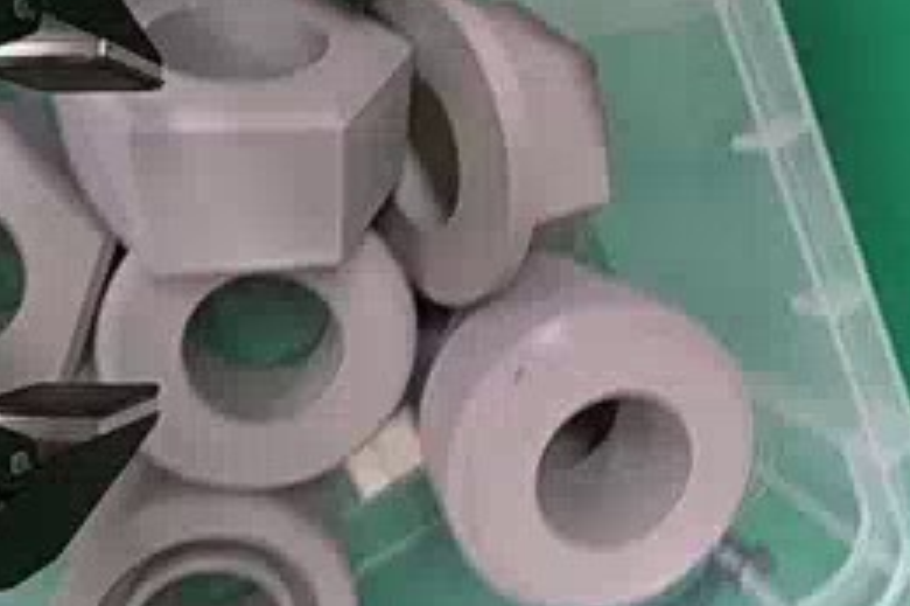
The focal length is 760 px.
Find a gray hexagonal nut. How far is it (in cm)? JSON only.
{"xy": [236, 169], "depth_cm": 18.5}
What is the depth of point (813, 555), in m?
0.233
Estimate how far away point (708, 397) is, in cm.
22.1
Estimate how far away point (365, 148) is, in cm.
20.3
